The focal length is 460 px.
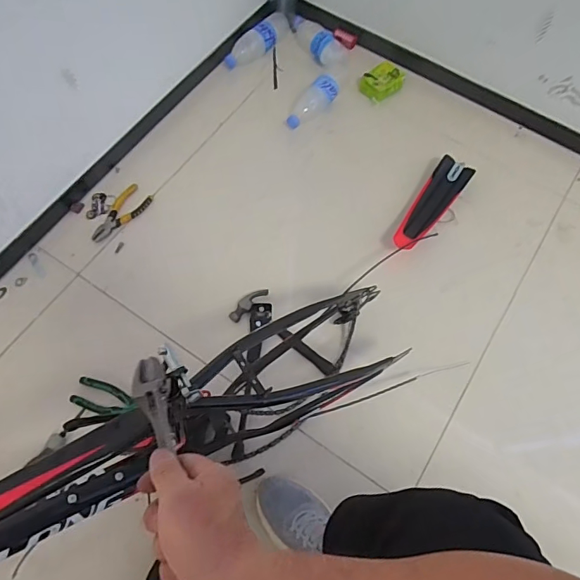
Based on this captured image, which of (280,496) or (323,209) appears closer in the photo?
(280,496)

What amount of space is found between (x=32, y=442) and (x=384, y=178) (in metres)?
0.91

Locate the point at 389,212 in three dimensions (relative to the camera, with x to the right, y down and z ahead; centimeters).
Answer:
(22.6, -17.7, 104.2)

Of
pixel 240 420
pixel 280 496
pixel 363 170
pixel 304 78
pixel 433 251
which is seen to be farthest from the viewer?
pixel 304 78

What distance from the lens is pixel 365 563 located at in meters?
0.29

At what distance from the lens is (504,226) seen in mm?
1015

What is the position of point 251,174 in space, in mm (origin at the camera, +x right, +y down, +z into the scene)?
(-93, -275, 1083)

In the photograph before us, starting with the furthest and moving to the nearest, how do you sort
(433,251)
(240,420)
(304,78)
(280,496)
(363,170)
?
(304,78) > (363,170) > (433,251) > (240,420) > (280,496)

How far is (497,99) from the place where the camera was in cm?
110.4

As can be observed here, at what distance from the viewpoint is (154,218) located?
1.02m

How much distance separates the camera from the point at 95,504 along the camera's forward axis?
0.60m

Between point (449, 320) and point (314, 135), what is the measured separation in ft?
1.77

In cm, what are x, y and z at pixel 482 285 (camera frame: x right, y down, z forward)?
(41.7, -0.9, 98.9)

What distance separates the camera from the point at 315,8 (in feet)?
3.90

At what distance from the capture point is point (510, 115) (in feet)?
3.64

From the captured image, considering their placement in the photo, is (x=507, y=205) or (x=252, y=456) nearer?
(x=252, y=456)

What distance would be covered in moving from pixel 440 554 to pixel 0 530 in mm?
507

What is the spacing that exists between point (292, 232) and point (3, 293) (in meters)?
0.62

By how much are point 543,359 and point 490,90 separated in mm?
646

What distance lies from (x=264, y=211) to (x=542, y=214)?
0.62 meters

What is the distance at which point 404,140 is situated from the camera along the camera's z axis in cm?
109.6

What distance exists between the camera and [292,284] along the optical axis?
1.00 meters
